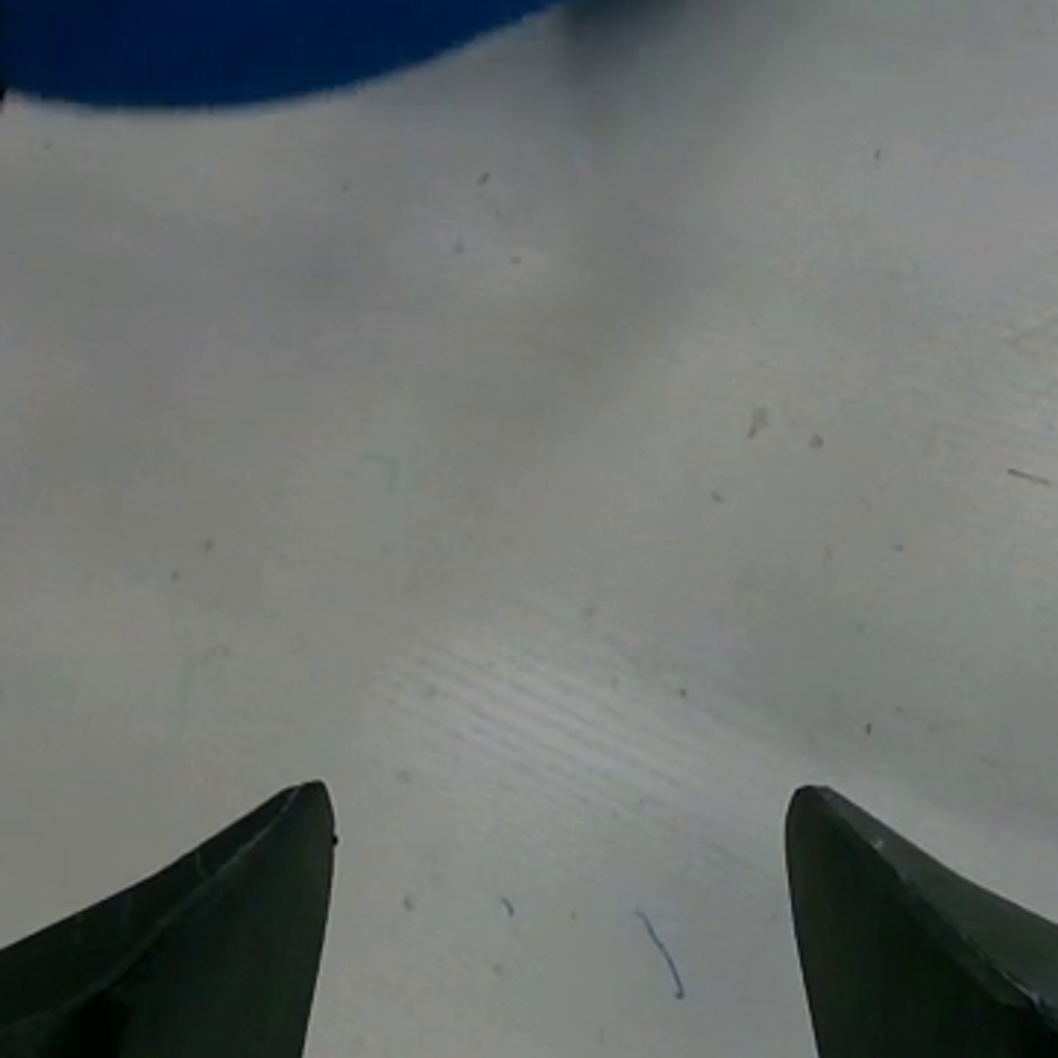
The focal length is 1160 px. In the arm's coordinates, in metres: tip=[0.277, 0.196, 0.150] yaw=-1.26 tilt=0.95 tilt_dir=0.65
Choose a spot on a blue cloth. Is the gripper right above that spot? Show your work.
Blue cloth: pixel (92, 24)
Spot straight below the gripper: (809, 747)
Offset right in the picture: about -0.082 m
Offset up in the picture: about 0.121 m
Picture right, in the arm's axes = (cos(yaw), sin(yaw)) = (cos(-1.26), sin(-1.26)) = (0.306, -0.952)
Picture up, in the arm's axes = (-sin(yaw), cos(yaw)) = (0.952, 0.306)
Move = offset right * picture right + offset up * picture up = -0.082 * (0.306, -0.952) + 0.121 * (0.952, 0.306) = (0.090, 0.115) m
Goal = tip + move = (0.277, 0.196) + (0.090, 0.115) = (0.367, 0.311) m
Distance to move = sqrt(0.090^2 + 0.115^2) = 0.146 m
Lined up (within 0.02 m)? 0.146 >= 0.02, so no
